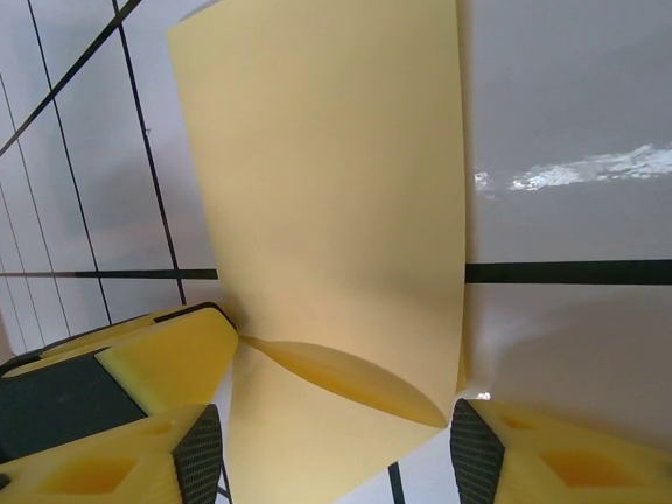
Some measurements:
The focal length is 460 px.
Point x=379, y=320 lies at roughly 4.4 inches from the camera.
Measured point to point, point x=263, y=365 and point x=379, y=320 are 2.3 inches apart.
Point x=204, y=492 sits 3.3 inches from the camera.
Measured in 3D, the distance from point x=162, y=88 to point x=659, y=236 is 6.0 inches.
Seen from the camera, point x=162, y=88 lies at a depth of 6.3 inches.
